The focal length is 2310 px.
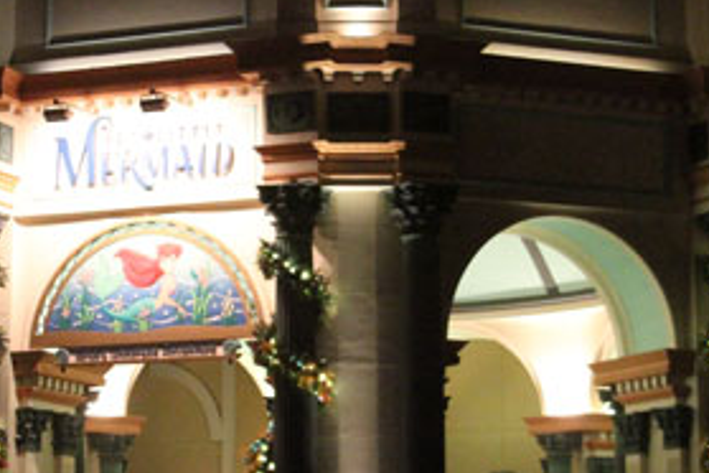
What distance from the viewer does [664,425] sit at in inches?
1110

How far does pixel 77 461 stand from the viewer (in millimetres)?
31491

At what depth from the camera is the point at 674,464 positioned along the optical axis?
2800 centimetres

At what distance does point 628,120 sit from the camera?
1087 inches

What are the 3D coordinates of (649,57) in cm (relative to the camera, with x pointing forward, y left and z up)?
(2802, -356, 216)

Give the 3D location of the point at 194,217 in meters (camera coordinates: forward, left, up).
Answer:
(26.94, 1.87, 0.22)

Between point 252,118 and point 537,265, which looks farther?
point 537,265

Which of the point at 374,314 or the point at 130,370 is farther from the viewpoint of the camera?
the point at 130,370

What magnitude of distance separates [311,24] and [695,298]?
5.85 metres

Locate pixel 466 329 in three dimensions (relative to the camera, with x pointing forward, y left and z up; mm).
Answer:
(35208, -1698, -1409)

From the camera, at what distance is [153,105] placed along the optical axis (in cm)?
2662

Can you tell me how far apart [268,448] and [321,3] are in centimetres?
509

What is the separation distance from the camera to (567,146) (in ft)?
89.2

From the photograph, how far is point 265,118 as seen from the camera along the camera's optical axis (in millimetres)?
26036

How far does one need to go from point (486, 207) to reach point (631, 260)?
2213mm

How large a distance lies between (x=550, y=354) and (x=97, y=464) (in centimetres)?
689

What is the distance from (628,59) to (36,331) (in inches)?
307

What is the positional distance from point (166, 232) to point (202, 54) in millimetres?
2113

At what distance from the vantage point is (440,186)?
2582 centimetres

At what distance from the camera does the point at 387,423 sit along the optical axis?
25710mm
